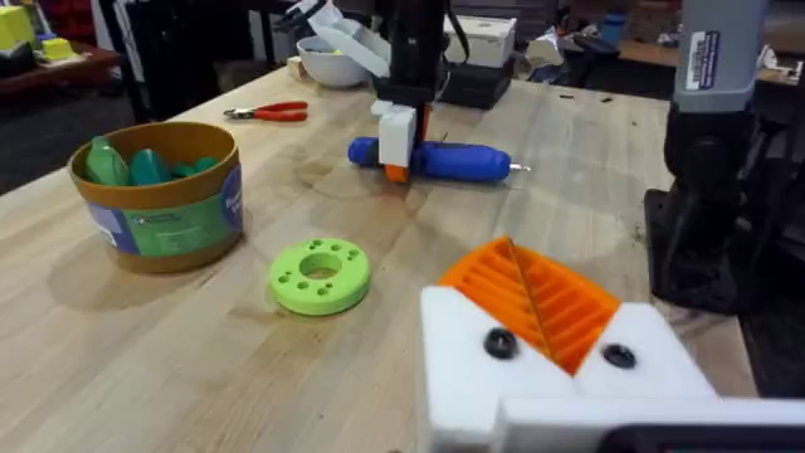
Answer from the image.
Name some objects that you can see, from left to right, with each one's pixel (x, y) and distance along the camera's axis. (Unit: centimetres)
1. green plastic object: [103, 165]; 40.8 cm
2. green plastic object: [147, 167]; 41.2 cm
3. green plastic object: [180, 170]; 43.4 cm
4. brown round container: [191, 222]; 39.7 cm
5. green plastic object: [203, 164]; 43.1 cm
6. red handled pliers: [284, 111]; 75.9 cm
7. lime green plastic disc: [326, 276]; 42.3 cm
8. white bowl: [327, 68]; 81.8 cm
9. white box: [491, 39]; 76.7 cm

